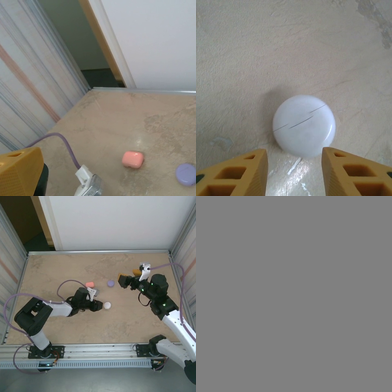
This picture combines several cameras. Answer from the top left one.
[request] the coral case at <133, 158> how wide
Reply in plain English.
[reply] Probably around 0.060 m.
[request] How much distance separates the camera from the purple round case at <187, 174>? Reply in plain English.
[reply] Roughly 0.359 m.
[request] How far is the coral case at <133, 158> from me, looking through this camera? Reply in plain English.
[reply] About 0.444 m from the camera.
